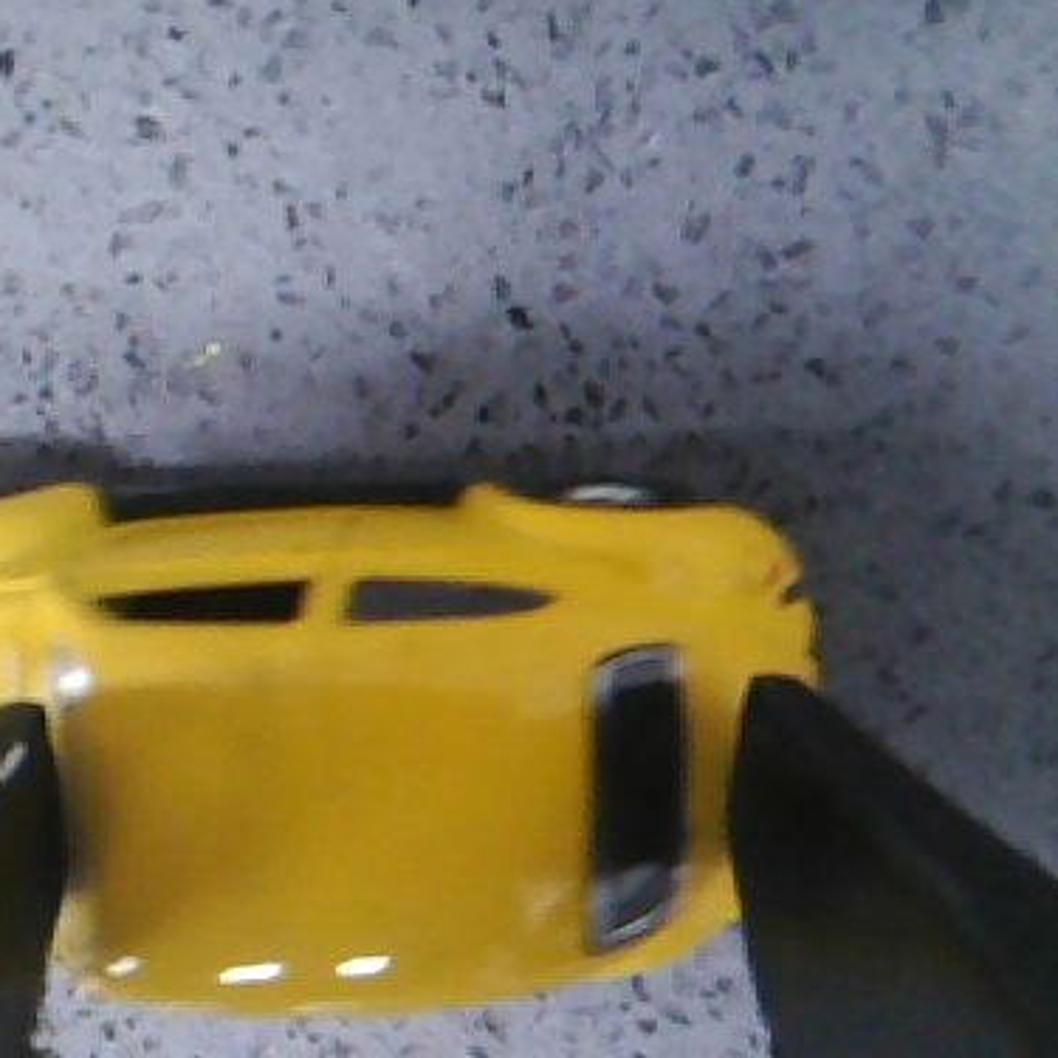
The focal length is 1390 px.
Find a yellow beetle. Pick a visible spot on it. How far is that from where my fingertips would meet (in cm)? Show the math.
Where the fingertips would meet: at (424, 797), depth ≈ 11.7 cm
Yellow beetle: at (393, 757), depth ≈ 11.3 cm
Forward = object depth - fingertip depth = 11.3 - 11.7 = -0.4 cm
Right of the fingertips ≈ -0.3 cm
Down from the fingertips ≈ -0.4 cm
Straight-line distance = sqrt(forward^2 + right^2 + down^2) = sqrt((-0.4)^2 + (-0.3)^2 + (-0.4)^2) = 0.6 cm
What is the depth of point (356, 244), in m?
0.149
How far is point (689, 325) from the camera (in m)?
0.148
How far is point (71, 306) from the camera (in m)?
0.152
